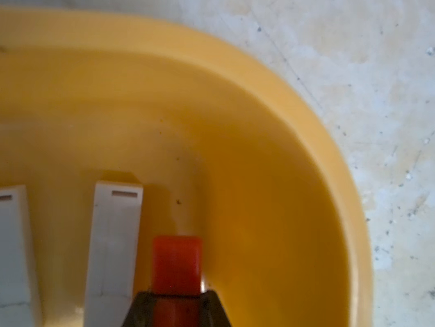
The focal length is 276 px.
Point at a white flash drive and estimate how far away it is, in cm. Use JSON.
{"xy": [115, 258], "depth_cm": 10.5}
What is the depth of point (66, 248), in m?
0.110
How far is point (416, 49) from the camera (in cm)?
12.5
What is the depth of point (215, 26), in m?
0.114
